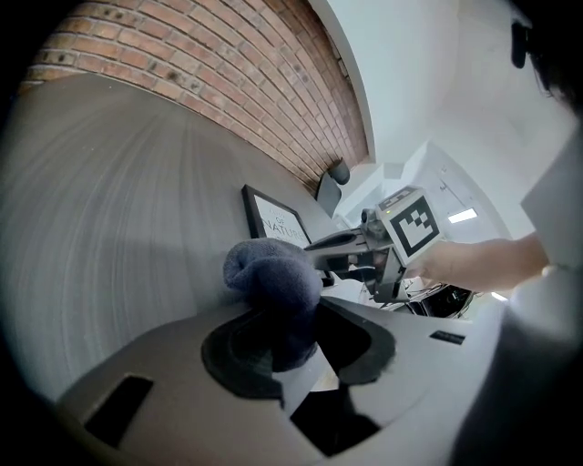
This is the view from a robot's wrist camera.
need distance the surface at <209, 232> to the dark blue cloth @ <271, 272>
0.086 metres
Please tell me the depth of the dark blue cloth @ <271, 272> as seen from the camera.
0.094 metres
In this photo, does the surface at <330, 157> lie less than 2 metres from the point the shot was taken from? (yes/no)
yes
For this photo, is the surface at <337, 192> or the surface at <239, 298> closer to the camera?
the surface at <239, 298>
From this vantage point, how far off is the surface at <237, 106>?
0.456 metres
What's the camera's distance to the surface at <316, 191>?
1.016 metres
Along the viewing direction, how far away is the surface at <182, 158>?
0.170 metres
Does the gap between the lens and the surface at <209, 232> exceed 0.3 metres? (yes/no)
no
